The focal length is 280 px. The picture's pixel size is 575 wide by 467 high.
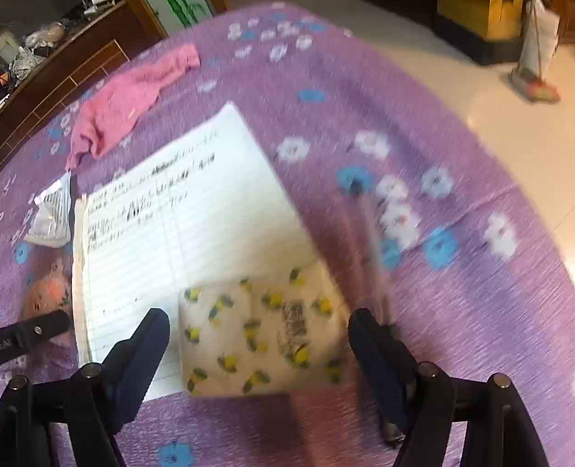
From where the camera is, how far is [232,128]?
0.668 ft

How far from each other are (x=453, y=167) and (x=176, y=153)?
7.97 inches

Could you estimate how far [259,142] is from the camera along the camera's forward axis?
0.624 ft

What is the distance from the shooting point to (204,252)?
0.523 feet

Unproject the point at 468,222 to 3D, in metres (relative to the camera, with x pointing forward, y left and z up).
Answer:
(0.134, -0.102, 0.006)

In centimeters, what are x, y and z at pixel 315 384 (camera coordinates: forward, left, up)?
(9.7, -1.2, -5.8)

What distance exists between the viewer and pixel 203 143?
0.203m

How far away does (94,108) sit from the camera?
0.883 feet

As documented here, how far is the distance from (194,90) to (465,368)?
1.025ft

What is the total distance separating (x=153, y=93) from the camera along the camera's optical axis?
0.885ft

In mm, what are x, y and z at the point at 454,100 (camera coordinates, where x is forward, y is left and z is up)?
(1112, -852, 657)

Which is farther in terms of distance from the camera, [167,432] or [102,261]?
[102,261]

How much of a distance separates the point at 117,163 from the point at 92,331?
0.157 meters

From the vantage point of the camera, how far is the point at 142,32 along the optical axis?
684 mm

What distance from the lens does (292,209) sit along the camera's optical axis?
0.160 m

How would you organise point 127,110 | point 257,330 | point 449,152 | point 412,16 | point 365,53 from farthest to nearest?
point 412,16
point 127,110
point 365,53
point 449,152
point 257,330

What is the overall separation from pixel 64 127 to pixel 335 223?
1.467 feet

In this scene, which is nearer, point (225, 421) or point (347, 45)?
point (225, 421)

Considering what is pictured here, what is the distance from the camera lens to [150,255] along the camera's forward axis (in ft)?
0.549

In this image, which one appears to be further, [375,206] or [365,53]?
[365,53]

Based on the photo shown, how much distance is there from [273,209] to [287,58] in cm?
17.5

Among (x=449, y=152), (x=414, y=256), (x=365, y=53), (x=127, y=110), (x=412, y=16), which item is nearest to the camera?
(x=414, y=256)

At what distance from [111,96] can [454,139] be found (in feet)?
1.198
